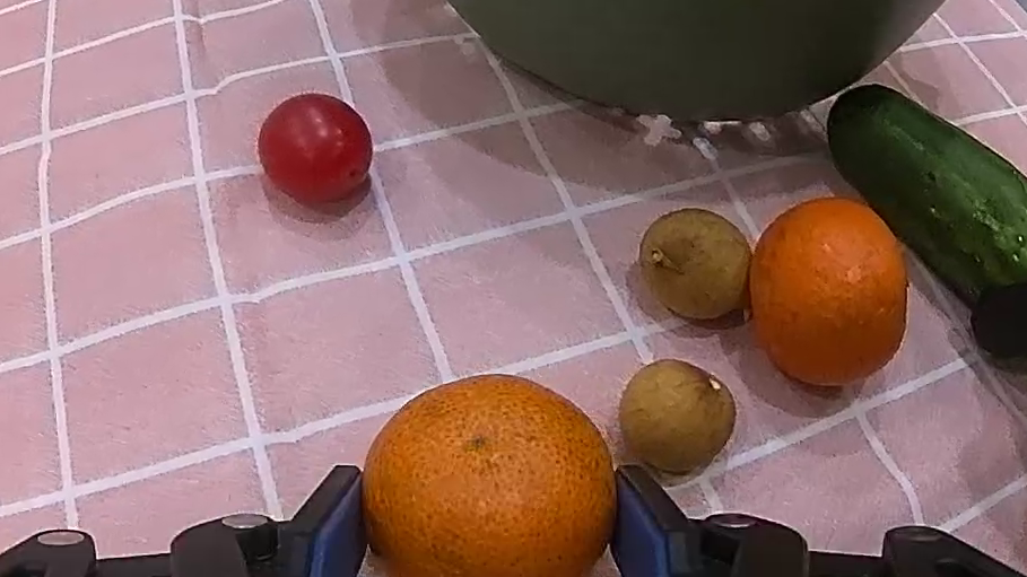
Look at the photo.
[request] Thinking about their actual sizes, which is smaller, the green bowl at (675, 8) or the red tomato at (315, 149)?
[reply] the red tomato
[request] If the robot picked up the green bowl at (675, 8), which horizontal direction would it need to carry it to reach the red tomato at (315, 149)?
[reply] left
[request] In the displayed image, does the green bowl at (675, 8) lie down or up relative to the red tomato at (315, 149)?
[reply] up
